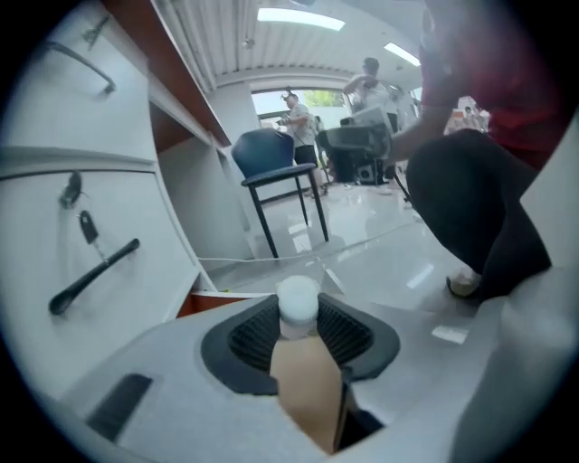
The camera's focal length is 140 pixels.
pixel 248,329 distance to camera ... 6 cm.
the blue chair located at 271,166 distance to camera ... 93 cm.
pixel 336,148 distance to camera ... 16 cm.
